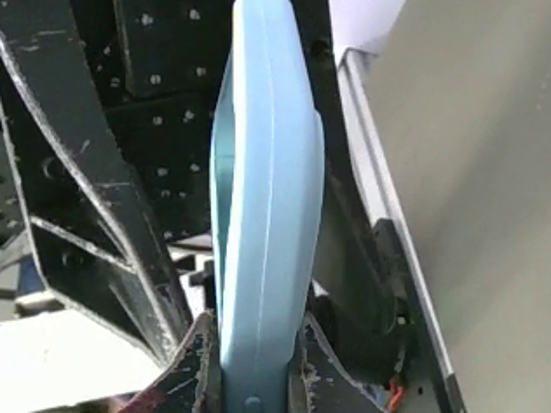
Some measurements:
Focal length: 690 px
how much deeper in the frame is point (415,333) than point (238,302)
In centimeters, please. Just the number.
37.3
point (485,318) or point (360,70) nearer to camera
point (485,318)
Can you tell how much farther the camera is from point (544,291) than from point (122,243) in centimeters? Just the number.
19.7
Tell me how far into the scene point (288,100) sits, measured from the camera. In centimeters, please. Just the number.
10.0
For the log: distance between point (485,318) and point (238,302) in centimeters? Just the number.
34.9
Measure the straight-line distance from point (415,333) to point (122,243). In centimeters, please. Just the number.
34.0
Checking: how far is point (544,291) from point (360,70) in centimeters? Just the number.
34.9
